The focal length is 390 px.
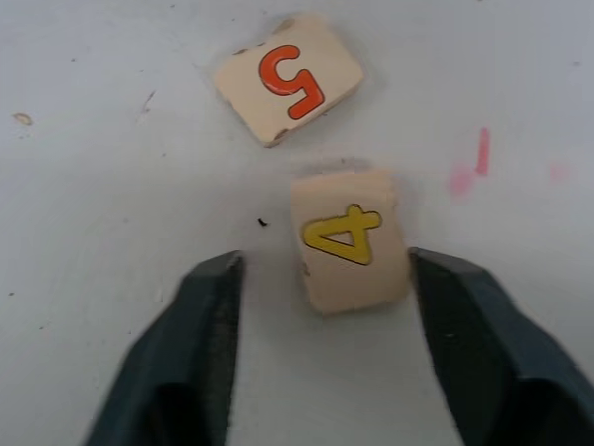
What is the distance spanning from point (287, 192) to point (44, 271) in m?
0.07

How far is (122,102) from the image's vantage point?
4.47 inches

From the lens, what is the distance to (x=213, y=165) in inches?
4.39

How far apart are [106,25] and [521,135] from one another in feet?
0.42

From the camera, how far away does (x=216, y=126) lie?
4.46 inches

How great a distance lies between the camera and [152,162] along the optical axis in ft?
0.36

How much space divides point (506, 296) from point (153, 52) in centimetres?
11.3

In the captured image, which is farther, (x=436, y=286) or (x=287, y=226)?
(x=287, y=226)

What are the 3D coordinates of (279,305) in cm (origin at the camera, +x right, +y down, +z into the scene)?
(-0.5, 2.2, 10.5)

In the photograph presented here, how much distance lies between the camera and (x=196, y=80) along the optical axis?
115mm

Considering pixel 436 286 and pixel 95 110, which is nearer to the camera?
pixel 436 286

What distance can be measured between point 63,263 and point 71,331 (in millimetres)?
19

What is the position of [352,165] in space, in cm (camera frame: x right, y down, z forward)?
(1.6, -1.6, 11.2)

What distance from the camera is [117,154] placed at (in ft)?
0.36

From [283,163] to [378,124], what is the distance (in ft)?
0.10

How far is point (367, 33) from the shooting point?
119 mm

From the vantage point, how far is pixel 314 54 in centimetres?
11.3

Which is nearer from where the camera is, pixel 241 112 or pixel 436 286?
pixel 436 286

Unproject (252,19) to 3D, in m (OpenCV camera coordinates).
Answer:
(-0.014, -0.062, 0.118)

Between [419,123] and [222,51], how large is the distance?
0.06 meters

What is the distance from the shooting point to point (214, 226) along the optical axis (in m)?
0.11
